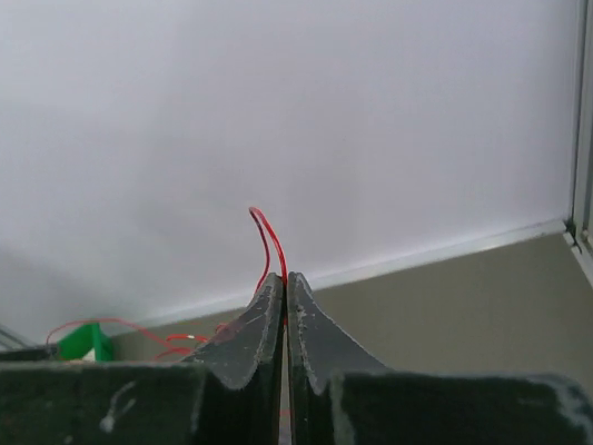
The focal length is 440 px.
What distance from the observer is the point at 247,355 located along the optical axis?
0.080 m

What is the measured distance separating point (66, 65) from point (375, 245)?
54.4 centimetres

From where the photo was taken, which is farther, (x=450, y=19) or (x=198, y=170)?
(x=198, y=170)

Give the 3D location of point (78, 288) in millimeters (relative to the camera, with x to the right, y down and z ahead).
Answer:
(-440, 133, 874)

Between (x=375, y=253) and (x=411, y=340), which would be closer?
(x=411, y=340)

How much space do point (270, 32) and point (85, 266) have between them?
0.572 metres

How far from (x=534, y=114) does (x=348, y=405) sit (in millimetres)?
658

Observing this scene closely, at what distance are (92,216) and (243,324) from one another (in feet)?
2.334

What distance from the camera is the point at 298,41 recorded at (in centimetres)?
51.8

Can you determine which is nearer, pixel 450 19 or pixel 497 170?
pixel 450 19

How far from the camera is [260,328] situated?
9.5 centimetres

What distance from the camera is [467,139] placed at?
2.018ft

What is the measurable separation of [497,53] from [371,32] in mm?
160

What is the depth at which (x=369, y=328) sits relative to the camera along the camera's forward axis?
72.0 centimetres

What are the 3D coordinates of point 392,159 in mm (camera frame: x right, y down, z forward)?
(141, -93, 641)

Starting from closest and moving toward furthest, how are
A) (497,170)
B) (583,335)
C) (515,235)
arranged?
1. (583,335)
2. (497,170)
3. (515,235)

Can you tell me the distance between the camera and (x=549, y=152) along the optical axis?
630 millimetres

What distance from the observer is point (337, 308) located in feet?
2.528

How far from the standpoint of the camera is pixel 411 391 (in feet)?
0.108

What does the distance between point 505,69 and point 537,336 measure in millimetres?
367

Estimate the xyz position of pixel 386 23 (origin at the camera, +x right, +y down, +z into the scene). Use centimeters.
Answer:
(10.5, -23.1, 50.3)

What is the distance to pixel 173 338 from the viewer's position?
0.872 m

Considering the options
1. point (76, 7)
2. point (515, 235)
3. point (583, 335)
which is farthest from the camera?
point (515, 235)
